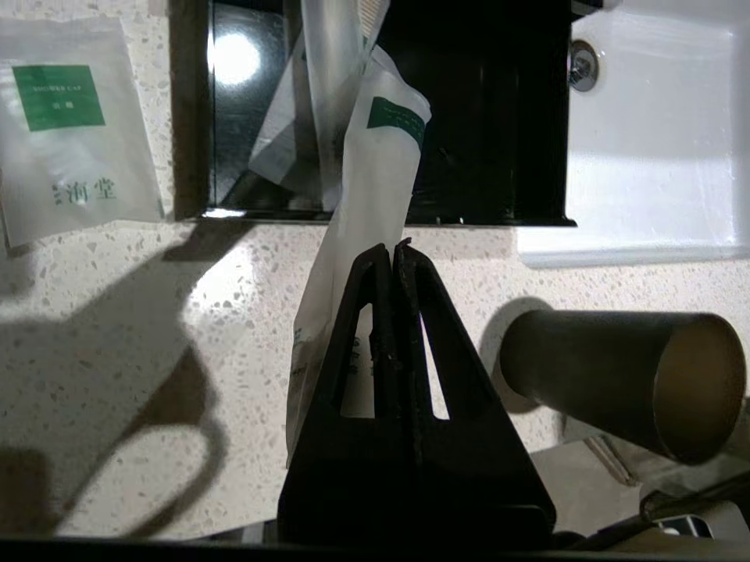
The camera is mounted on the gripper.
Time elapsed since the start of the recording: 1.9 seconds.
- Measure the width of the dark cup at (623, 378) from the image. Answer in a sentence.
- A grasp on the dark cup at (623, 378) requires a jaw opening of about 2.8in.
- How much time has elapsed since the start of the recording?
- 1.9 seconds
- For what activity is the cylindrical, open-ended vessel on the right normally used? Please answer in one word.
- Drinking
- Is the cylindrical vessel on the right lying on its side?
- Yes, it is.
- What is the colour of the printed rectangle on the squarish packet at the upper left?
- Green
